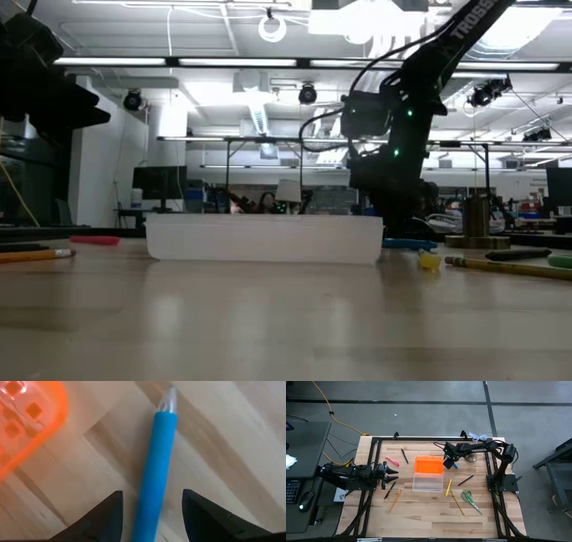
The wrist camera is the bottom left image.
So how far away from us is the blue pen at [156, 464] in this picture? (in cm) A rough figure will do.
11

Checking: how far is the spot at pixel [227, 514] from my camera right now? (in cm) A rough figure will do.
7

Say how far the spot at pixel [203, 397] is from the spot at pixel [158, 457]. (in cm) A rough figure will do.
5

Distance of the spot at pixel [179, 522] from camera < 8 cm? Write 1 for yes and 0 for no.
0

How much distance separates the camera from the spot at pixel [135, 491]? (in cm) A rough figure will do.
12

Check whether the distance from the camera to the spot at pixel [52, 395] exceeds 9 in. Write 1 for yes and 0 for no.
0

